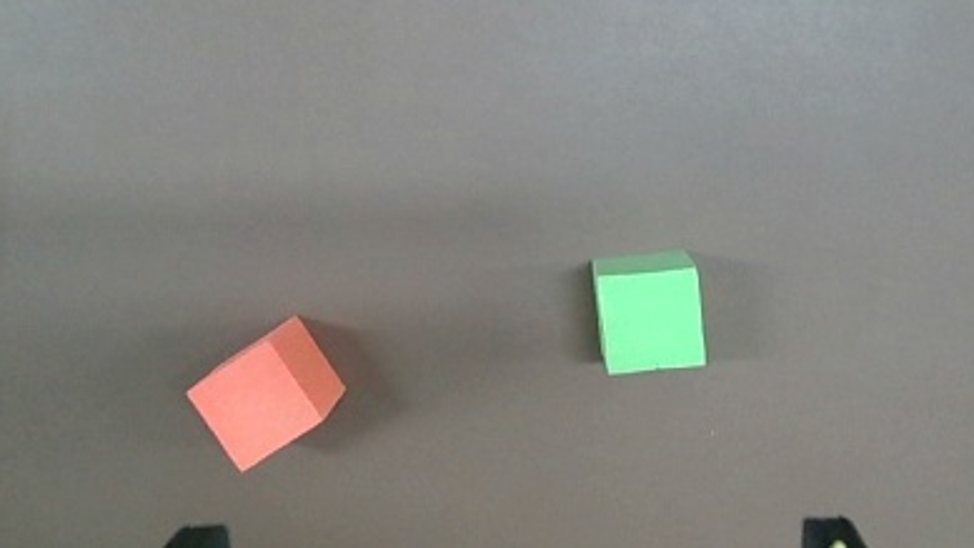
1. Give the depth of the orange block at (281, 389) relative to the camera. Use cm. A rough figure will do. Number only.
58
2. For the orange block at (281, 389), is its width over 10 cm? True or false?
False.
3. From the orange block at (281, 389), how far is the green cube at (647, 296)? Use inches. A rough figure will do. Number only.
9
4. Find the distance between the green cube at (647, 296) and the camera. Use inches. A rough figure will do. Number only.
22
